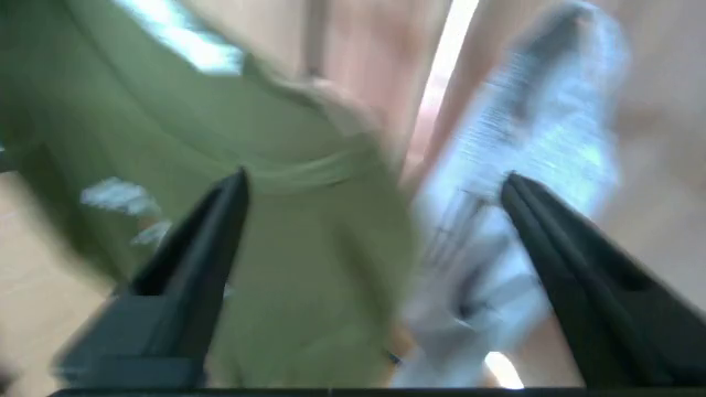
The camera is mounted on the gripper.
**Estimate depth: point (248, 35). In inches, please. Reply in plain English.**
That's 36.8 in.

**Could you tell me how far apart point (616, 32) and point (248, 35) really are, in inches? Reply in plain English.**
Estimated: 31.6 in.

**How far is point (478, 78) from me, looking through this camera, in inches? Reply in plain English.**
Its depth is about 26.3 in.

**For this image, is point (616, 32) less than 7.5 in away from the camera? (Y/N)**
N

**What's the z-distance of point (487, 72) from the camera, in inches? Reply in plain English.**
It's roughly 25.9 in from the lens.

